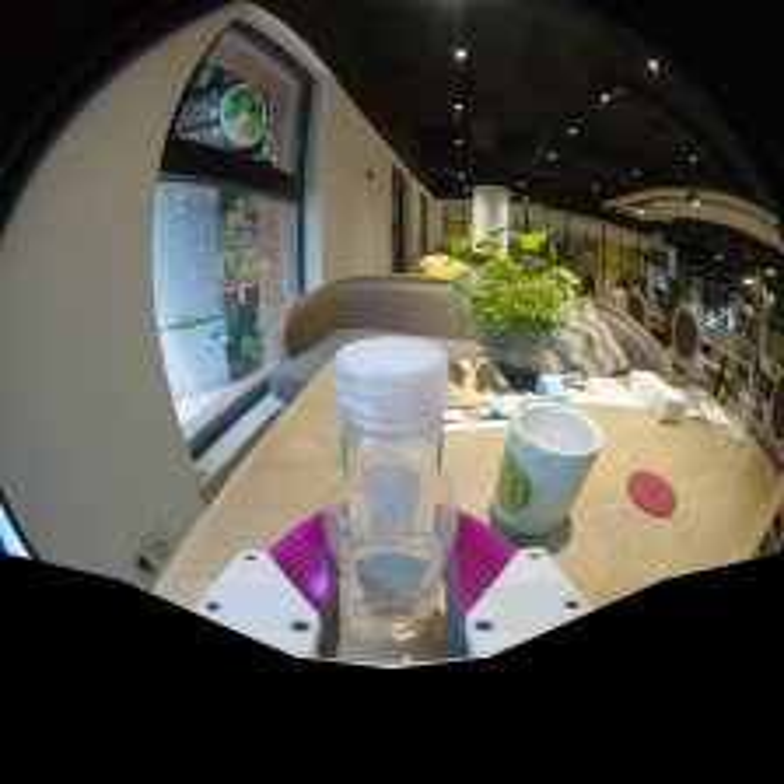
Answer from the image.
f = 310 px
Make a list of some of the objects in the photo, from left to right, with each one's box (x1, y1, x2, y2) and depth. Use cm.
wall power outlet: [140, 518, 175, 564], 52.0 cm
gray sofa: [270, 273, 672, 402], 153.2 cm
yellow cushion: [413, 256, 469, 276], 218.3 cm
potted green plant: [452, 228, 592, 388], 47.6 cm
white cup: [494, 402, 602, 536], 20.0 cm
striped pillow: [553, 301, 630, 374], 119.3 cm

